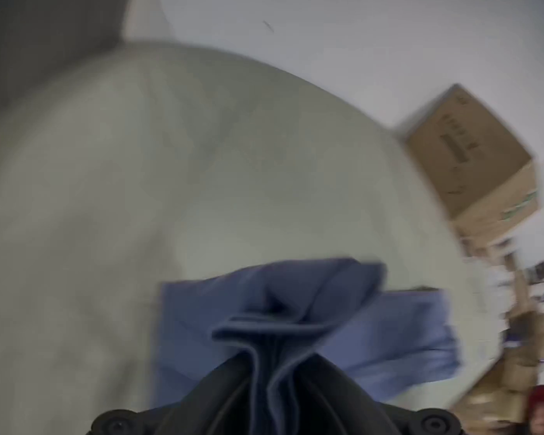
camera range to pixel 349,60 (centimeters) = 79.7
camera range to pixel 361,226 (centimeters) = 38.6
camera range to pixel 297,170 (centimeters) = 38.0
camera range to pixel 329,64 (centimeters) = 82.2
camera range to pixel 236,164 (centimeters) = 31.6
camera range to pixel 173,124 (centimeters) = 30.8
